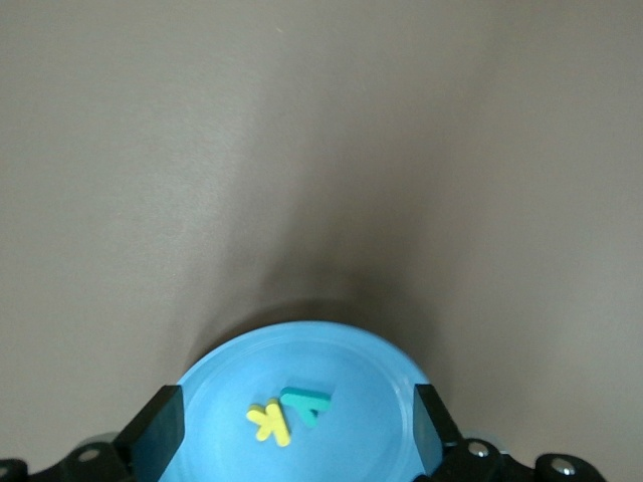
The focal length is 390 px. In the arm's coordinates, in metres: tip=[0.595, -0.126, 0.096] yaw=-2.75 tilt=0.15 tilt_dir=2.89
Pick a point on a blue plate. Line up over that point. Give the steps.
Blue plate: at (360, 441)
Spot straight below the gripper: (293, 325)
Gap right in the picture ~ 0.045 m
Gap up in the picture ~ -0.098 m
Picture right, in the arm's axes = (cos(yaw), sin(yaw)) = (cos(-2.75), sin(-2.75)) = (-0.924, -0.382)
Picture up, in the arm's axes = (-sin(yaw), cos(yaw)) = (0.382, -0.924)
Move = gap right * picture right + gap up * picture up = 0.045 * (-0.924, -0.382) + (-0.098) * (0.382, -0.924) = (-0.079, 0.073) m
Goal = tip + move = (0.595, -0.126) + (-0.079, 0.073) = (0.516, -0.053) m
Length of the move = sqrt((-0.079)**2 + 0.073**2) = 0.108 m
Lined up before moving (within 0.02 m)? 0.108 >= 0.02, so no
